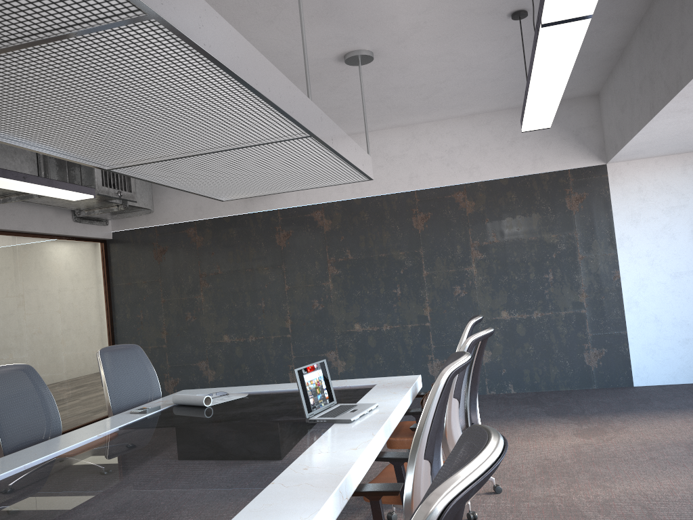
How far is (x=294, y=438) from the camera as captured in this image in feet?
9.22

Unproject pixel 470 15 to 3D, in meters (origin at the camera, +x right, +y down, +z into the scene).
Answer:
(0.93, -1.82, 4.47)

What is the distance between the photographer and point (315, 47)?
15.7ft

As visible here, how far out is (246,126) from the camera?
3147mm

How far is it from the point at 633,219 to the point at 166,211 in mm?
5895

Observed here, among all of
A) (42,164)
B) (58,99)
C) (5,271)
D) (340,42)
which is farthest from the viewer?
(5,271)

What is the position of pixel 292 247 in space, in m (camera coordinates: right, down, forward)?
(-0.71, -0.16, 7.78)

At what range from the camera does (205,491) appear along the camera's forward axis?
2.16 meters

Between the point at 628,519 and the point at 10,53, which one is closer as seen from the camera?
the point at 10,53

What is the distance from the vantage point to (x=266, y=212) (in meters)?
7.87

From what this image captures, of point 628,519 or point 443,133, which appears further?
point 443,133

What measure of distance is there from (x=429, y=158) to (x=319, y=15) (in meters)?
3.40

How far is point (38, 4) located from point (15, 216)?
5.77 m

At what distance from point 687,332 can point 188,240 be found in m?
6.19

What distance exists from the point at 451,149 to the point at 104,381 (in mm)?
4788

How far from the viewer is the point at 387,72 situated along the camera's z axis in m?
5.49

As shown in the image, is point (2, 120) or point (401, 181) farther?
point (401, 181)

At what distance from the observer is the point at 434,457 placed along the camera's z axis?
7.20 feet

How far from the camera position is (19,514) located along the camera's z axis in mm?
2100

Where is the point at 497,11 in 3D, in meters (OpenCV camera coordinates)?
(1.12, -1.84, 4.45)

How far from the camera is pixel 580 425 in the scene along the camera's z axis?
5.34 metres

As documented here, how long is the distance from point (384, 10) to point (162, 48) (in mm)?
2564

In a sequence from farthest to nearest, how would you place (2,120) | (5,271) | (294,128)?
(5,271) > (294,128) > (2,120)
